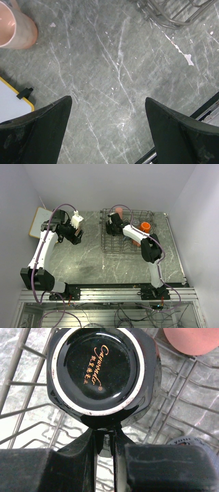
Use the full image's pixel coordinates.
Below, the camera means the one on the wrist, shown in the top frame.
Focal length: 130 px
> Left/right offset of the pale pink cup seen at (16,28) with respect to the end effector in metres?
Left 0.181 m.
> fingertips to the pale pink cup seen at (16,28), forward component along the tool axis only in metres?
0.157 m.
